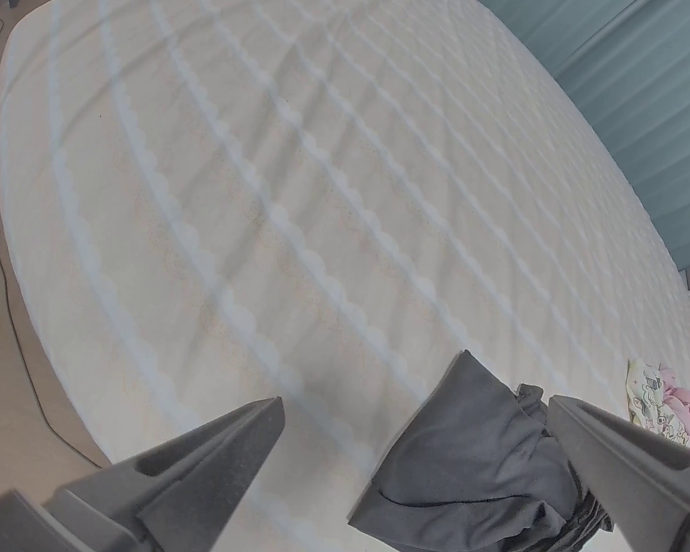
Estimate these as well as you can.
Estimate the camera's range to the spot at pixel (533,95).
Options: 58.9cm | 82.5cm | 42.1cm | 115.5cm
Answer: 58.9cm
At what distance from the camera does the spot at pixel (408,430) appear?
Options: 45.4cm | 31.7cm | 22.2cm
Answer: 22.2cm
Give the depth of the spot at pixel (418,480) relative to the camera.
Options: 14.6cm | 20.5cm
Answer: 20.5cm
